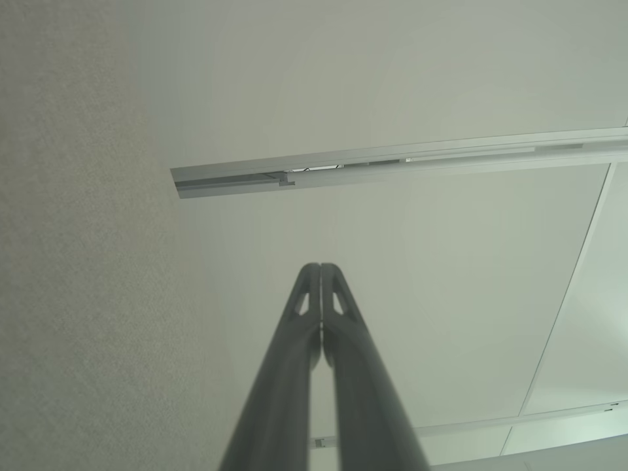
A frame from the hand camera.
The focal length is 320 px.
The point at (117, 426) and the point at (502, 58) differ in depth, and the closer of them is the point at (117, 426).
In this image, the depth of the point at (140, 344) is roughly 255 mm.
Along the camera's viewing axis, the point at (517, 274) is 820 mm out.
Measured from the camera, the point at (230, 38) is 562 mm away.
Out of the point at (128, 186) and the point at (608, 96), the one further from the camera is the point at (608, 96).
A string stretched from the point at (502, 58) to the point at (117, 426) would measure 781 mm.
